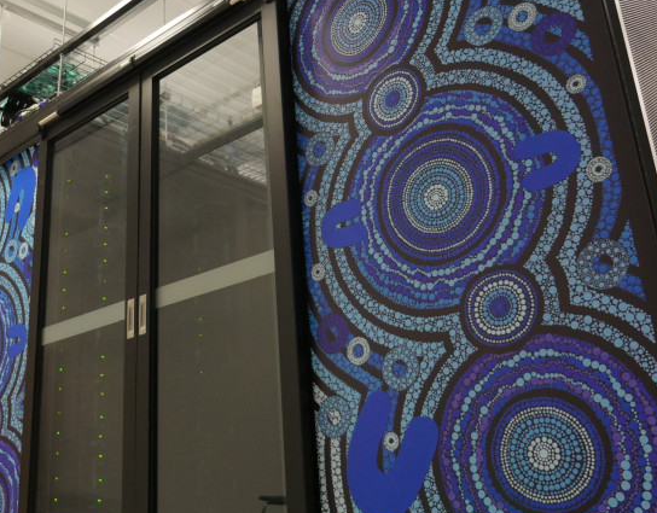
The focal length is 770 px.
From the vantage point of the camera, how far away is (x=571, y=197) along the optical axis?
1865 millimetres

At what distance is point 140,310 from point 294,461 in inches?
36.5

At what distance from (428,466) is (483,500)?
159 mm

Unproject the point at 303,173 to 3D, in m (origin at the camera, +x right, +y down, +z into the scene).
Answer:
(-0.08, -0.27, 2.45)

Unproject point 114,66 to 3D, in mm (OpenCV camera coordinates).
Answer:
(-921, -816, 3204)

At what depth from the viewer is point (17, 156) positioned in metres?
3.77

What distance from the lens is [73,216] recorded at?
3.35m

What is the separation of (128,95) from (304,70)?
100cm

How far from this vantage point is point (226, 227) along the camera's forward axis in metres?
2.65

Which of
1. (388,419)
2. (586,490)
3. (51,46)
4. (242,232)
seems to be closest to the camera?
(586,490)

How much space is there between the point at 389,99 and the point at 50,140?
196 cm

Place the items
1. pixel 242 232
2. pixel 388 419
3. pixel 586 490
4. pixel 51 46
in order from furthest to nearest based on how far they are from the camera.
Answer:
pixel 51 46 → pixel 242 232 → pixel 388 419 → pixel 586 490

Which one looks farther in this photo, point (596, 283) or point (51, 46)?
point (51, 46)

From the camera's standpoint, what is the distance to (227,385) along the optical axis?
8.26 feet

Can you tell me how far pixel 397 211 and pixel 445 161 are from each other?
19 centimetres

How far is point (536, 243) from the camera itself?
6.24 ft

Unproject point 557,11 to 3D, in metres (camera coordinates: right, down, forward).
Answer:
(0.57, -0.61, 1.97)

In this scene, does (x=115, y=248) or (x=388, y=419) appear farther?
(x=115, y=248)

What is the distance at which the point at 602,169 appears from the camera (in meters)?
1.83

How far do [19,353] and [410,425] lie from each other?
2.15 metres

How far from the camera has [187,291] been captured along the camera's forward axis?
8.87 feet

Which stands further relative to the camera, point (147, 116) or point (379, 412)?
point (147, 116)

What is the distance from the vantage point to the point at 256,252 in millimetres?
2513
